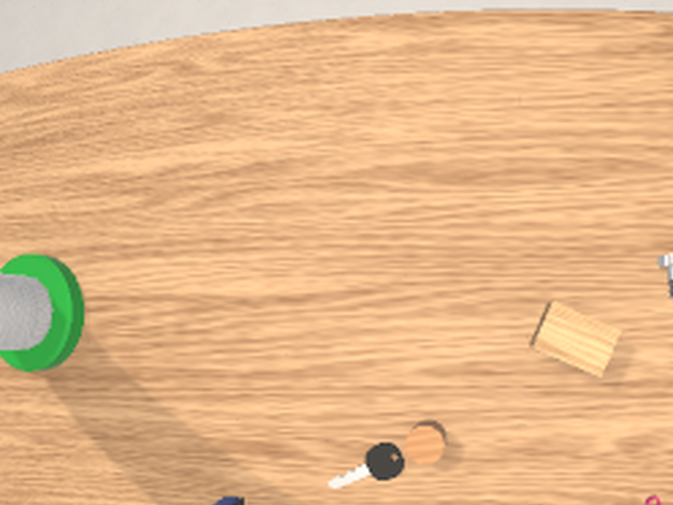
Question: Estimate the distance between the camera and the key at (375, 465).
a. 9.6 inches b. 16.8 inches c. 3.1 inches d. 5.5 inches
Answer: b.

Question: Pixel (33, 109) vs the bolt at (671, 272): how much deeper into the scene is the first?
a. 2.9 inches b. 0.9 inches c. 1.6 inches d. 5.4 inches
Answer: d.

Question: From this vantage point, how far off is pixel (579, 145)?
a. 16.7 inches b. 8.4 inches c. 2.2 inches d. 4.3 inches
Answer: a.

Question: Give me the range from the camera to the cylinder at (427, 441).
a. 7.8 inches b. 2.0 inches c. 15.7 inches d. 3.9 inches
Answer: c.

